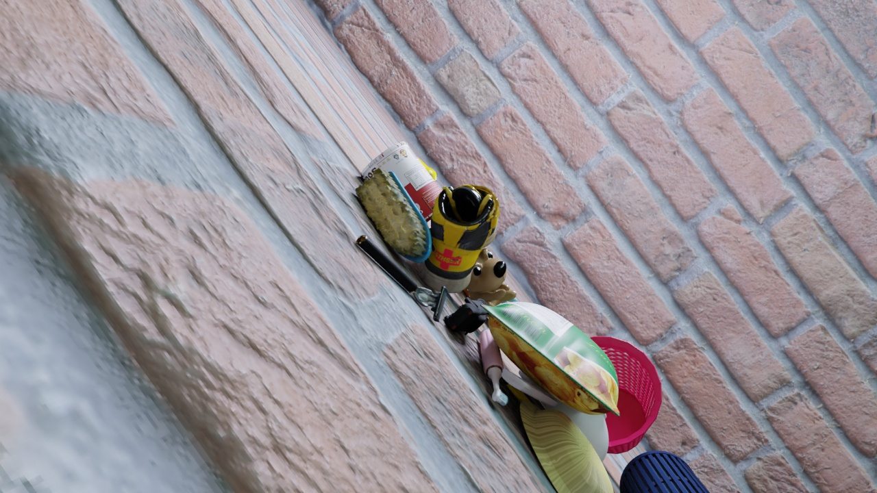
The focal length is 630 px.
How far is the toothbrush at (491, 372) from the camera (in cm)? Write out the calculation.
Edge pixels: (484, 329), (502, 405)
Physical size across the view ≈ 9.8 cm
Apparent size = √((502 - 484)² + (405 - 329)²) = 78 px
Distance = focal length × physical size / apparent size = 630 × 9.8 / 78 = 79.2 cm
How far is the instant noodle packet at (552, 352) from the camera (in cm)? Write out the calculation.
Edge pixels: (485, 306), (619, 415)
Physical size across the view ≈ 22.7 cm
Apparent size = √((619 - 485)² + (415 - 306)²) = 173 px
Distance = focal length × physical size / apparent size = 630 × 22.7 / 173 = 82.7 cm
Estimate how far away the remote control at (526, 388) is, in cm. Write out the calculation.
Edge pixels: (502, 371), (558, 403)
Physical size across the view ≈ 7.8 cm
Apparent size = √((558 - 502)² + (403 - 371)²) = 64 px
Distance = focal length × physical size / apparent size = 630 × 7.8 / 64 = 76.8 cm
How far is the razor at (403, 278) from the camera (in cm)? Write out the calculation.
Edge pixels: (361, 235), (442, 314)
Physical size across the view ≈ 12.3 cm
Apparent size = √((442 - 361)² + (314 - 235)²) = 113 px
Distance = focal length × physical size / apparent size = 630 × 12.3 / 113 = 68.6 cm
